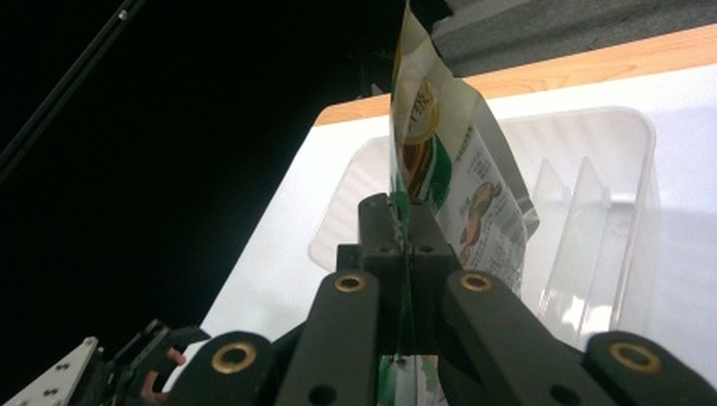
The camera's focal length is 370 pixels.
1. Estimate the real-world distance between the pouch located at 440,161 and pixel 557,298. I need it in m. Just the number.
0.158
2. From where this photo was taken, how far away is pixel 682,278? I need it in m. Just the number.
0.215
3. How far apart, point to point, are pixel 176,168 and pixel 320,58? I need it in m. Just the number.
0.674
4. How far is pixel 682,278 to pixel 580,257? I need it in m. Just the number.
0.052
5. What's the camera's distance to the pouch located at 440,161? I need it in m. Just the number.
0.121
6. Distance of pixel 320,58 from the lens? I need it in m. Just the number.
1.409
